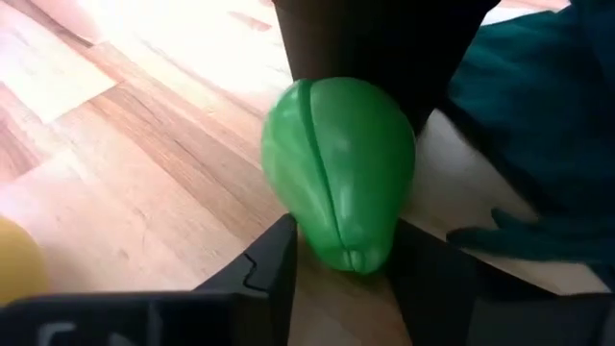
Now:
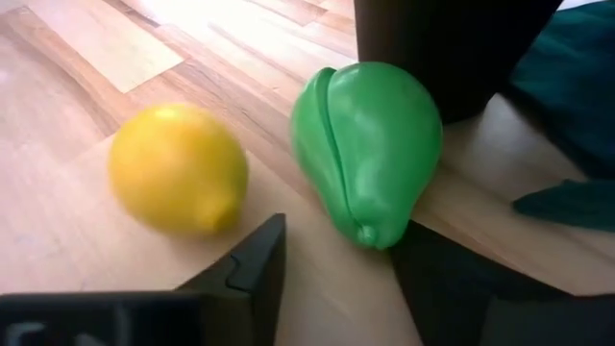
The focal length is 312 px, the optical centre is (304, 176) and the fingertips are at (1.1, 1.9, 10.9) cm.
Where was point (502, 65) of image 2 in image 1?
[440, 79]
